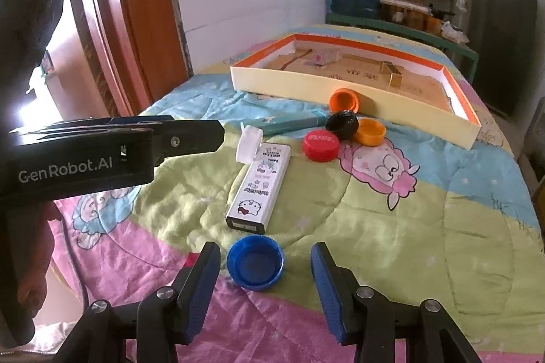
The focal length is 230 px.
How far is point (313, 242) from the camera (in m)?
0.14
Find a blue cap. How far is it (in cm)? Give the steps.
Location: (255, 259)
Edge pixels: (249, 289), (260, 235)
Size in pixels = sqrt((260 - 249)^2 + (289 - 235)^2) = 55 px
Actual size: about 3.0 cm
Distance from the camera = focal length * actual size / size in pixels = 230 * 3.0 / 55 = 12.5 cm
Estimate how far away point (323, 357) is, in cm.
9.0
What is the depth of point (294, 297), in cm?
11.3
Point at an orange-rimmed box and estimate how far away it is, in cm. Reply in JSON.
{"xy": [459, 125], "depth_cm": 17.2}
